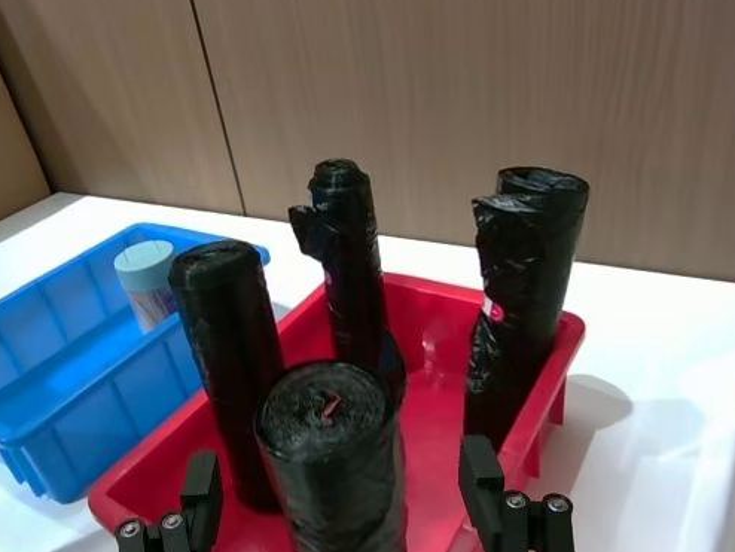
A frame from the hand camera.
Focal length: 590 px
What is the true 3D distance from the black roll at (329, 463) to the tub at (146, 280)?
A. 0.585 metres B. 0.336 metres
Answer: B.
The tub at (146, 280) or the black roll at (329, 463), farther from camera?
A. the tub B. the black roll
Answer: A.
What's the z-distance of pixel (214, 277) from the camera?
A. 0.265 metres B. 0.928 metres C. 0.496 metres
Answer: A.
Pixel (656, 281) and pixel (464, 252): which is further from the camera?
A. pixel (464, 252) B. pixel (656, 281)
Answer: A.
